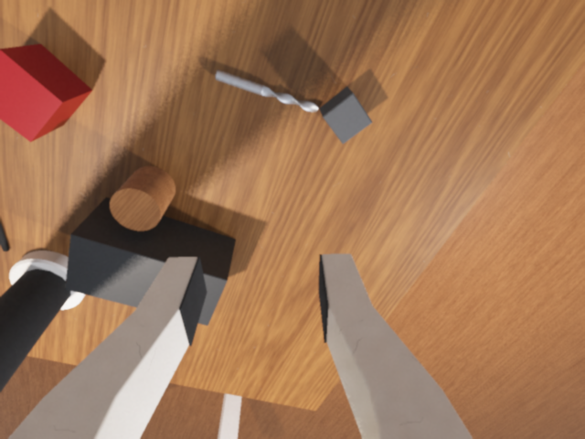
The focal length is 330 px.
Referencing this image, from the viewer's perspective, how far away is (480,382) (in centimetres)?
225.9

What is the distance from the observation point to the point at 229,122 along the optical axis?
35.0 cm

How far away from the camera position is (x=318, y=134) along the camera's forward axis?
0.360 meters

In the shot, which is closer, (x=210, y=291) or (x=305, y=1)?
(x=305, y=1)

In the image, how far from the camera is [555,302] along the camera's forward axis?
1866 millimetres

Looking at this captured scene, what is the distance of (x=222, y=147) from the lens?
1.196 ft

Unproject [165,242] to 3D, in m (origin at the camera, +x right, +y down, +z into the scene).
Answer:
(-0.141, 0.026, 0.370)

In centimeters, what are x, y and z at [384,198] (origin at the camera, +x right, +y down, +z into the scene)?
(11.1, -2.6, 40.3)

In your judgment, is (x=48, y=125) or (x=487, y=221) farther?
(x=487, y=221)

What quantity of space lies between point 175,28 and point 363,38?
0.570ft

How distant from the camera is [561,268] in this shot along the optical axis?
5.691ft

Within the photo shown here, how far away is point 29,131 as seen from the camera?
29.6cm

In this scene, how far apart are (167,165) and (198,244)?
0.097 m

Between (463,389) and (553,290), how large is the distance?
0.949 meters

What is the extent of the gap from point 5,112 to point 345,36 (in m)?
0.310

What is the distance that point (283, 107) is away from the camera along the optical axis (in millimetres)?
344

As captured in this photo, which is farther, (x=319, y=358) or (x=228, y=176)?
(x=319, y=358)
